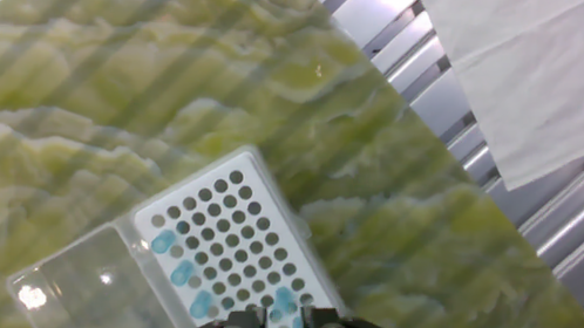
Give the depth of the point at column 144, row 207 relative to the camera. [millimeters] 309 mm
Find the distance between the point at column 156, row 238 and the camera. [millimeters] 306 mm
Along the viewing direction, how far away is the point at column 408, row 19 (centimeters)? 35.5 cm
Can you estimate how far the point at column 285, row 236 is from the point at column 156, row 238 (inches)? 2.9 in
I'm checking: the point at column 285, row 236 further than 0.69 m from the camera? no
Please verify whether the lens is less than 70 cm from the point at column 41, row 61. yes
